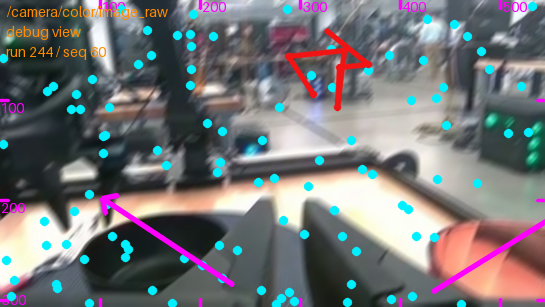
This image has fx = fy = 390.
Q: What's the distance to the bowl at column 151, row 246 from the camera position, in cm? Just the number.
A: 51.8
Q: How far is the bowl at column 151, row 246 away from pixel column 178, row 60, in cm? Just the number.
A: 30.1
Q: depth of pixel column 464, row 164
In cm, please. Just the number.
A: 321.0
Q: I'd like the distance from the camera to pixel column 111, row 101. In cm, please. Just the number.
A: 223.1
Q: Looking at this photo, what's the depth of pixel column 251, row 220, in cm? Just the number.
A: 8.9
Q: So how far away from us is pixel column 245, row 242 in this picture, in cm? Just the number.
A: 7.6
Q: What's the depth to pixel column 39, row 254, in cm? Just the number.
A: 53.3
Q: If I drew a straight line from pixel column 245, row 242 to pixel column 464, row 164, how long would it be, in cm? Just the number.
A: 350.4
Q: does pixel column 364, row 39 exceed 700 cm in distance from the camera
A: No
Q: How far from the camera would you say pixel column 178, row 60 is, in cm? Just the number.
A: 62.3
